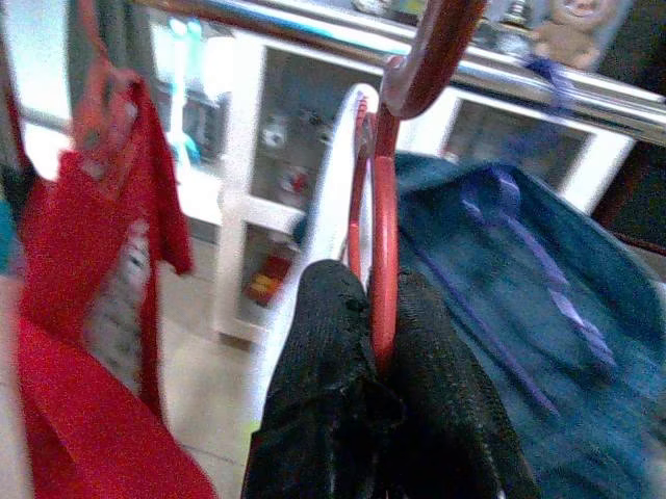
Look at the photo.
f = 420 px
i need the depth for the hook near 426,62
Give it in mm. I'd say 63 mm.
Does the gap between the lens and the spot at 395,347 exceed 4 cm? Yes
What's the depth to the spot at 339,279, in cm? Looks like 8.1 cm.
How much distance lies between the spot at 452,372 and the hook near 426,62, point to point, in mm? It comes to 46 mm.
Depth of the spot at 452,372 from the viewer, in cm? 6.1 cm, roughly.
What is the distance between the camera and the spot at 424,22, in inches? About 2.5 in from the camera.
